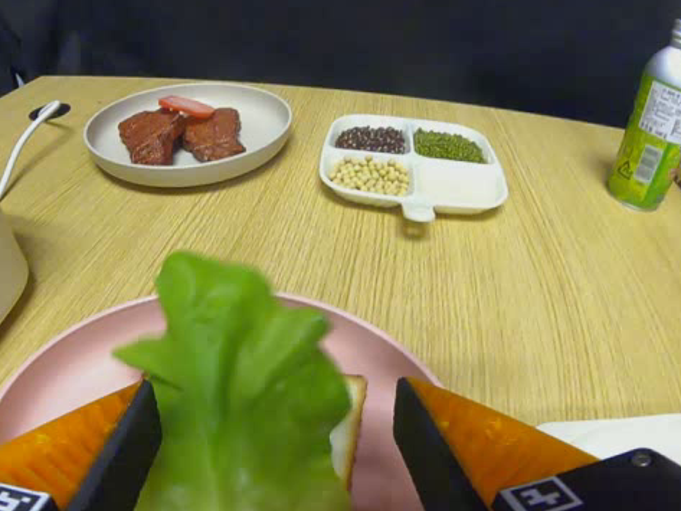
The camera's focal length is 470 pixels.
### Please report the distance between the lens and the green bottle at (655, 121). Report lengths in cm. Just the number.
34.8

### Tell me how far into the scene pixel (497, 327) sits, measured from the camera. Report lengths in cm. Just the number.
28.5

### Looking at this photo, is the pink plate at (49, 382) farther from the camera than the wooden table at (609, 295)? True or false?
false

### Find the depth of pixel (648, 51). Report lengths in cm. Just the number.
53.9

